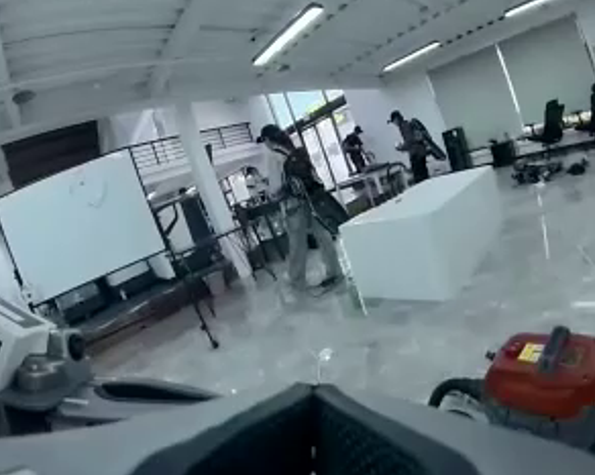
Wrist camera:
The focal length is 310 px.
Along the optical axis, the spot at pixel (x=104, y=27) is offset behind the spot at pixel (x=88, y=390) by 212 centimeters.
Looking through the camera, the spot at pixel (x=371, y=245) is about 202 centimeters away.
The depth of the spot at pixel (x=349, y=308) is 216 centimeters.
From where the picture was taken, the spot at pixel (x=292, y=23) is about 286 centimeters away.
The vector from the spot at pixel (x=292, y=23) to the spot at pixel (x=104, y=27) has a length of 187 centimeters.
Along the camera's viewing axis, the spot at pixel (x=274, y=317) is 251 centimeters out.
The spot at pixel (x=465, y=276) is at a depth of 186 centimeters.
